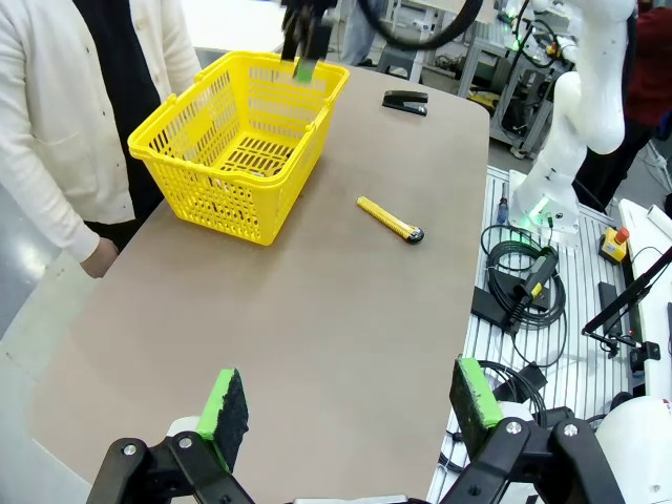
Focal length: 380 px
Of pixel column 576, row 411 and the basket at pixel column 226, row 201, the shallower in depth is the basket at pixel column 226, row 201.
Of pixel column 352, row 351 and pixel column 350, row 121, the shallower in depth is pixel column 352, row 351.
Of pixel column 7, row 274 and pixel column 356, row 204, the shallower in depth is pixel column 356, row 204.
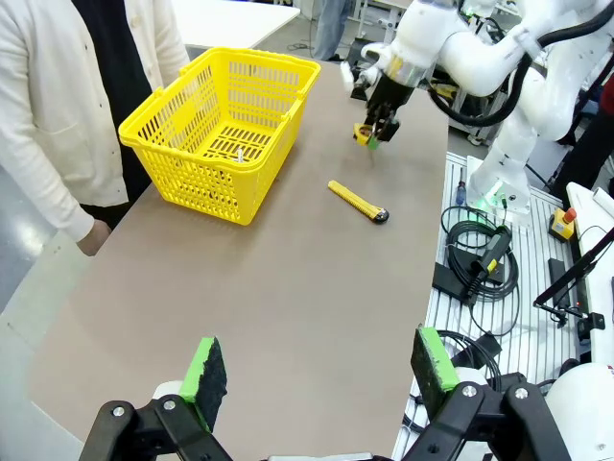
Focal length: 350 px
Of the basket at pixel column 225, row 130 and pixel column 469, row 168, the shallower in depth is the basket at pixel column 225, row 130.
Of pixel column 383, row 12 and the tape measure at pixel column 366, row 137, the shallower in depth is the tape measure at pixel column 366, row 137.
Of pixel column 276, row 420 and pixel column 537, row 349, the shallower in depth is pixel column 276, row 420.
